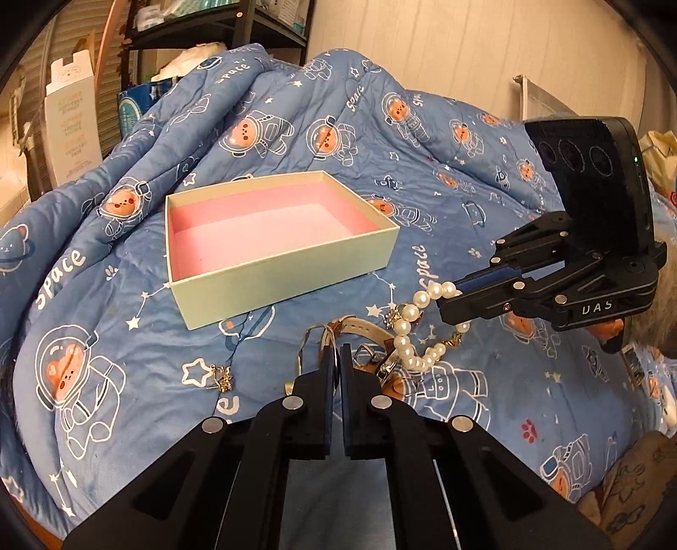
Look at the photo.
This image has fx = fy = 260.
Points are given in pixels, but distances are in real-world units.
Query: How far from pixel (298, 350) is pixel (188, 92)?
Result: I get 47 cm.
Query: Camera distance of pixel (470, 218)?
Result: Roughly 39 cm.
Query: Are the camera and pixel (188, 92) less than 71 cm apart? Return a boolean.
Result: True
